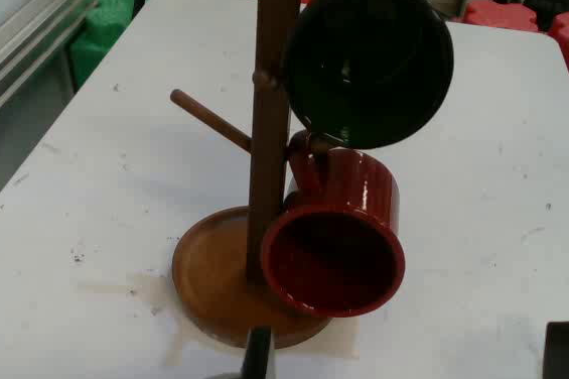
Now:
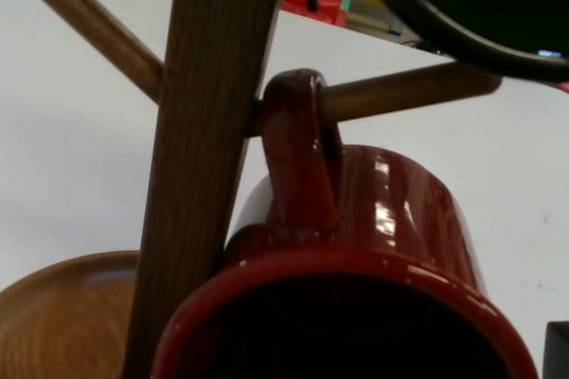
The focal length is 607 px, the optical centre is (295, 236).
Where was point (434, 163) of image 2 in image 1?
hidden
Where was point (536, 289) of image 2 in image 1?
[484, 201]
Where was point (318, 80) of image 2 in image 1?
[310, 135]
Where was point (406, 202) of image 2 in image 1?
[351, 180]
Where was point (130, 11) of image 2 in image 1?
[210, 31]
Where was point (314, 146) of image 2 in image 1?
[308, 163]
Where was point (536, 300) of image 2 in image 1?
[482, 208]
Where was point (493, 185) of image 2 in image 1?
[470, 131]
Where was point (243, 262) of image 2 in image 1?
[287, 213]
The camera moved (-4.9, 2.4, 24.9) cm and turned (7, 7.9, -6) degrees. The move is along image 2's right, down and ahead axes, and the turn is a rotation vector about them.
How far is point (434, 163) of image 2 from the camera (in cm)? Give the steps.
In image 1: hidden, so can't triangulate
Depth by eye ≈ 49.3 cm
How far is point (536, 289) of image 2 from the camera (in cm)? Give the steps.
In image 1: (484, 201)
Lens distortion: small
Without the rotation = (484, 201) rotated by (-7, -7.9, 6) degrees = (394, 290)
Parallax in x = 394 - 536 = -142 px
Pixels from centre = 394 - 295 = 99 px
Depth = (focal length * move right - pixels from centre * move ahead) / parallax = (607 * (-4.9) - 99 * 24.9) / (-142) = (-2974.3 - 2465.1) / (-142) = -5439.4 / (-142) = 38.3 cm
